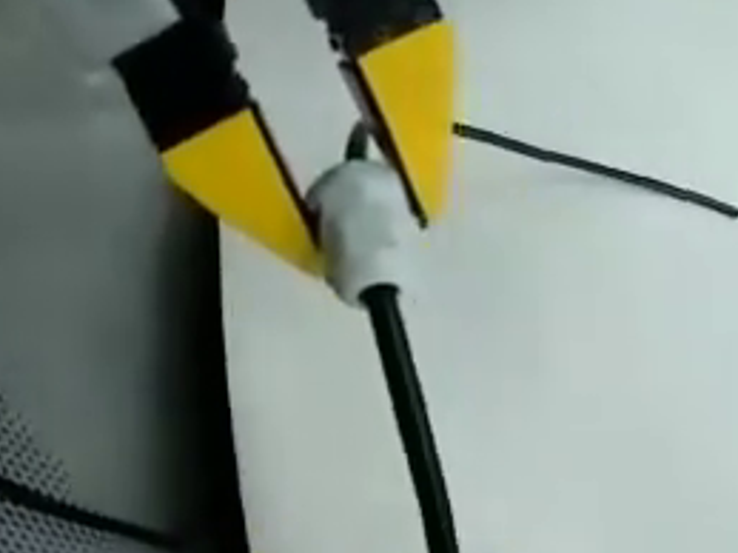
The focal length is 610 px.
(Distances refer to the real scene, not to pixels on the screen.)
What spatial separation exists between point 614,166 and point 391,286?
0.874 ft

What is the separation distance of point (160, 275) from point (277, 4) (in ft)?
0.763

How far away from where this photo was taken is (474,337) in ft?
0.832

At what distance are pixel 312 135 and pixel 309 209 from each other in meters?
0.195

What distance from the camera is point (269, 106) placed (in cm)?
32.4

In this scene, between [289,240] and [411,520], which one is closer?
[289,240]

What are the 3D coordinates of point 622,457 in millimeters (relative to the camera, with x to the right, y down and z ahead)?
(105, 75, 227)

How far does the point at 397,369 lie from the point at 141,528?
13.5cm

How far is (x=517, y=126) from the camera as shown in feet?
1.112

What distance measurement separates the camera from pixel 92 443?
0.204 meters

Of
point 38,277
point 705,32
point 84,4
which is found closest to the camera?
point 84,4

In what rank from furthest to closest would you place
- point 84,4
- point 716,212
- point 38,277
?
point 716,212 → point 38,277 → point 84,4

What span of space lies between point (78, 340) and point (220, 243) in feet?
0.254

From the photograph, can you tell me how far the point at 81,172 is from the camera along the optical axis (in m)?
0.284

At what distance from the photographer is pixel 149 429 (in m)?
0.216

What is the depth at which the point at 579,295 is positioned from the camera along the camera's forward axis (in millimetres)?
273

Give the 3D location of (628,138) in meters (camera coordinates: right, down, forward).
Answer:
(0.161, -0.091, 0.350)

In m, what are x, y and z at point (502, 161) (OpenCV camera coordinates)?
(0.072, -0.064, 0.320)

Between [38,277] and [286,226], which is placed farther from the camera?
[38,277]

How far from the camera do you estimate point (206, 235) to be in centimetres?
27.5

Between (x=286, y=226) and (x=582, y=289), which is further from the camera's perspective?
(x=582, y=289)

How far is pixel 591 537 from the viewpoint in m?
0.206
